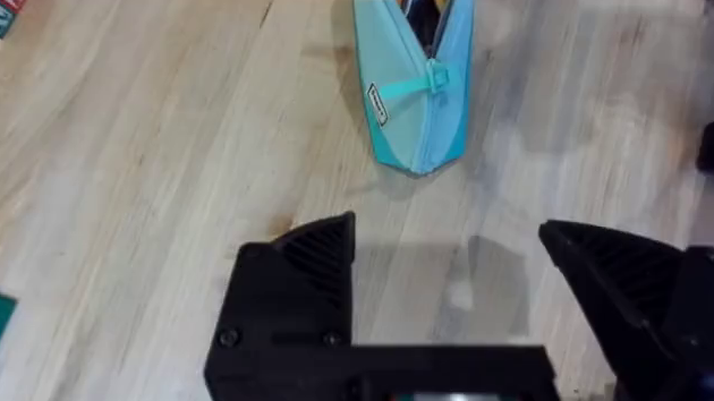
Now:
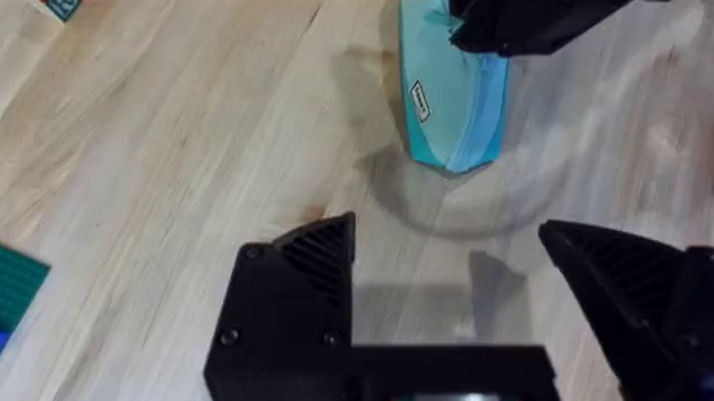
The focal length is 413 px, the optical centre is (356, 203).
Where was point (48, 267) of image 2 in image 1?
[15, 301]
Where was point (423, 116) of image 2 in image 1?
[382, 119]
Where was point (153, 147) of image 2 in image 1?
[110, 168]
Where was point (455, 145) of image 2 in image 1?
[416, 147]
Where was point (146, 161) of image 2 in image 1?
[104, 183]
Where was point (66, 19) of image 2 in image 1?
[2, 36]
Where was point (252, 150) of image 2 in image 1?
[212, 163]
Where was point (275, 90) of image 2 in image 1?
[232, 97]
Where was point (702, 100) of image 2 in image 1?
[668, 76]
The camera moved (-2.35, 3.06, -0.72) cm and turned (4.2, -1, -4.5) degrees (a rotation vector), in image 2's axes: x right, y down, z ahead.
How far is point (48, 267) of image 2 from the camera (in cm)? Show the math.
Match in image 1: (15, 301)
Lens distortion: small
Without the rotation = (15, 301) rotated by (-4.2, 1, 4.5) degrees = (13, 305)
Parallax in y = 305 - 267 = 38 px
Pixels from centre = 305 - 203 = 102 px
Depth = (focal length · move down - pixels from centre · move ahead) / parallax = (413 · 3.06 - 102 · (-0.72)) / 38 = (1263.78 - (-73.44)) / 38 = 1337.22 / 38 = 35.2 cm
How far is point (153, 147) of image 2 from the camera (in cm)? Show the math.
Match in image 1: (110, 168)
Lens distortion: small
Without the rotation = (110, 168) rotated by (-4.2, 1, 4.5) degrees = (123, 180)
Parallax in y = 180 - 147 = 33 px
Pixels from centre = 180 - 203 = -23 px
Depth = (focal length · move down - pixels from centre · move ahead) / parallax = (413 · 3.06 - (-23) · (-0.72)) / 33 = (1263.78 - 16.56) / 33 = 1247.22 / 33 = 37.8 cm
